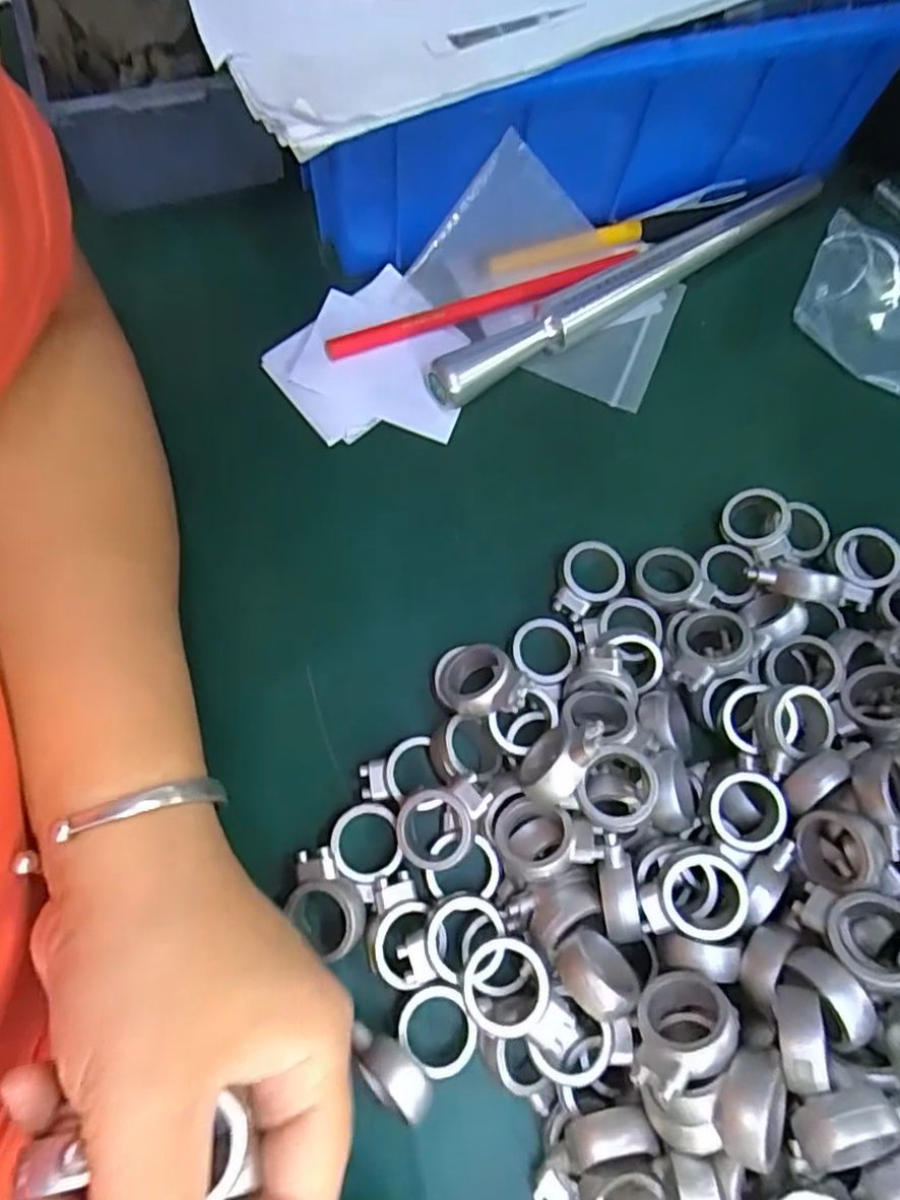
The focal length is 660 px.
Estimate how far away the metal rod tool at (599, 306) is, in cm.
30.3
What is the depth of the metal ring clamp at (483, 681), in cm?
23.6
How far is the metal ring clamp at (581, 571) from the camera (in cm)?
26.4
